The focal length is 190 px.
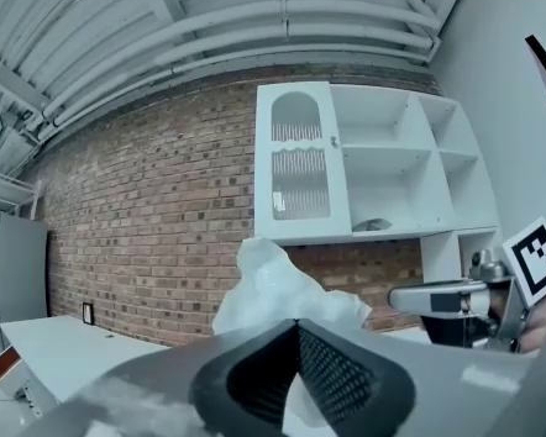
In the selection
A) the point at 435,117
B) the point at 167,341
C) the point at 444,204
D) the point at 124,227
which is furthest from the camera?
the point at 124,227

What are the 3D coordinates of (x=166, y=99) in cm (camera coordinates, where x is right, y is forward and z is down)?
(-77.6, 113.6, -85.0)

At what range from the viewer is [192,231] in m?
0.887

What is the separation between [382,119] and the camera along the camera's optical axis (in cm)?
74.2

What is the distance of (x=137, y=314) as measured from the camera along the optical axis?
2.770 feet

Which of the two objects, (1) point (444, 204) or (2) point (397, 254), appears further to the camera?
(2) point (397, 254)

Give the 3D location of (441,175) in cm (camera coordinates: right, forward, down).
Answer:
(59.6, 50.9, -15.9)

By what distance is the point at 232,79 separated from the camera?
1.087 meters

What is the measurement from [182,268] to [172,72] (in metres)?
1.278

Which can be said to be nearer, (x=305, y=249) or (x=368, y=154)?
(x=368, y=154)

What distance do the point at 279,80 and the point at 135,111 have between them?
109.7 cm

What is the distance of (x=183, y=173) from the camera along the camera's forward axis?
37.87 inches

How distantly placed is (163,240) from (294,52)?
4.546ft

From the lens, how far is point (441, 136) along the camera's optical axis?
694 millimetres

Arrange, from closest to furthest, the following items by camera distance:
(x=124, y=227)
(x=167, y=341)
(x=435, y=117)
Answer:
(x=435, y=117) < (x=167, y=341) < (x=124, y=227)

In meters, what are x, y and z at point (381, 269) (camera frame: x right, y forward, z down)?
(0.476, 0.729, 0.227)

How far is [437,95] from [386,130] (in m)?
0.720

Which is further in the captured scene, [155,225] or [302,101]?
[155,225]

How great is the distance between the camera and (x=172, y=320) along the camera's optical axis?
815mm

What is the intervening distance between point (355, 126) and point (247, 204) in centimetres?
64.1

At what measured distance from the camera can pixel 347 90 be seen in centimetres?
63.0

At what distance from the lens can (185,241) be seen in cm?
88.2

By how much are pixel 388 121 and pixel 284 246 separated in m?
0.783
